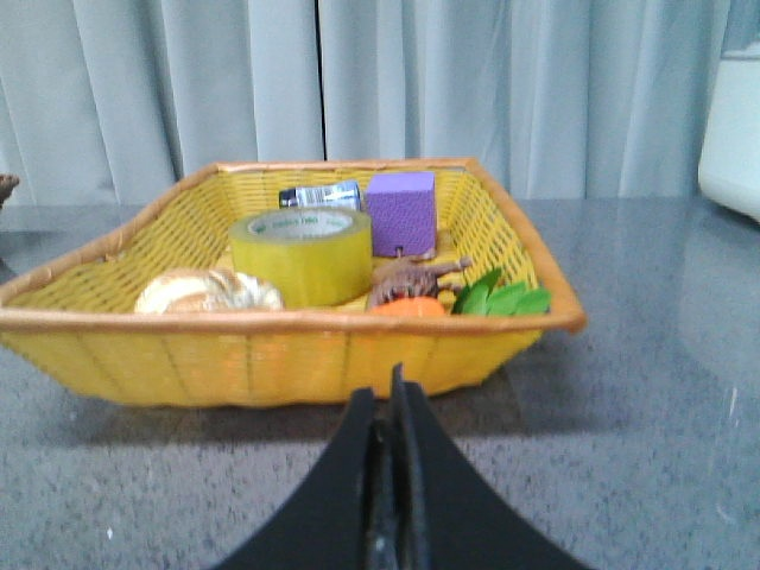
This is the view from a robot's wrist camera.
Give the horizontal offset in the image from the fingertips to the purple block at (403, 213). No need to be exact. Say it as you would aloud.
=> right: two centimetres
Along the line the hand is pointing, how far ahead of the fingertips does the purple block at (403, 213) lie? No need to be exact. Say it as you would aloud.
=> thirty-nine centimetres
